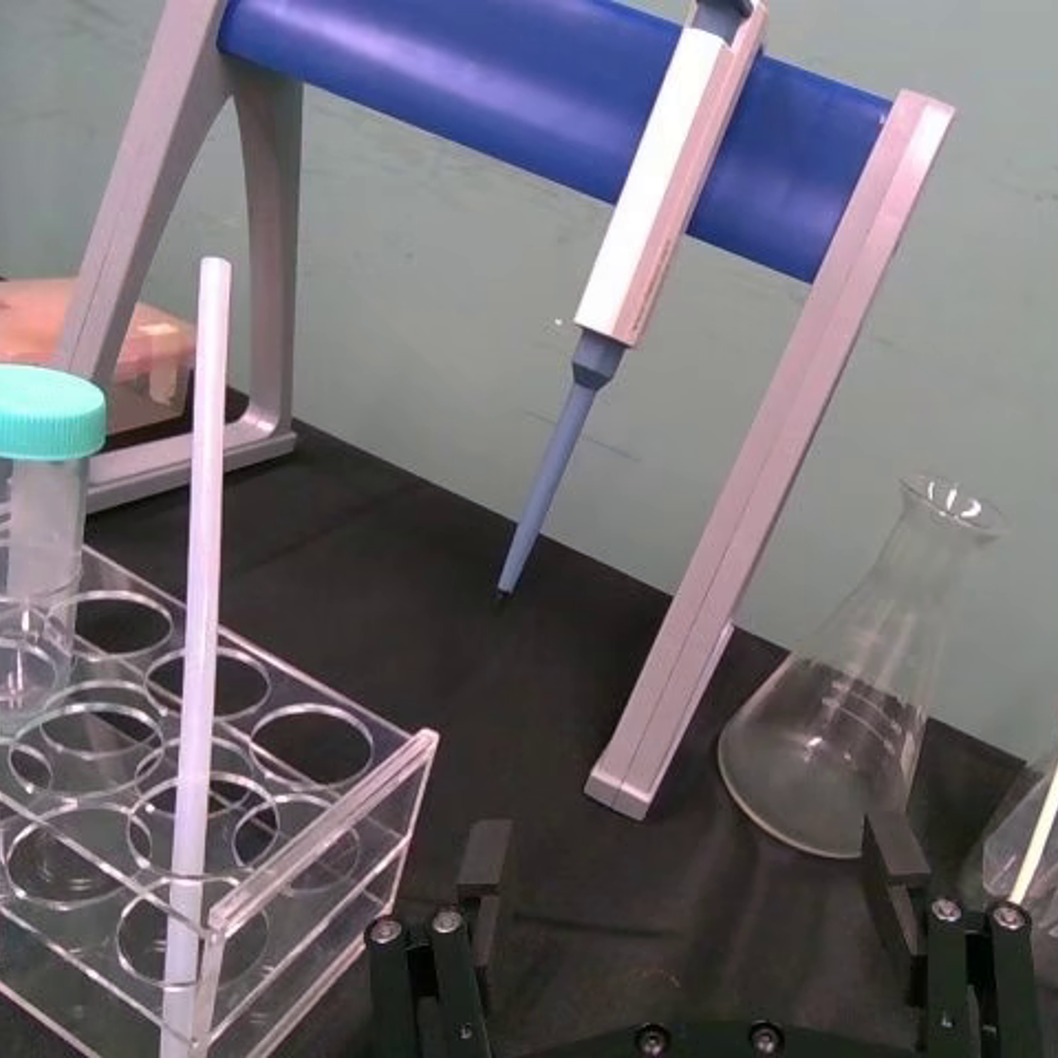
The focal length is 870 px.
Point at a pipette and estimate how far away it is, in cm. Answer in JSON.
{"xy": [724, 31], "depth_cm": 27.9}
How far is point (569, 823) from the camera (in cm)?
32.4
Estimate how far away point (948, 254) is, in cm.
63.7
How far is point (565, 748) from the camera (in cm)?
36.1
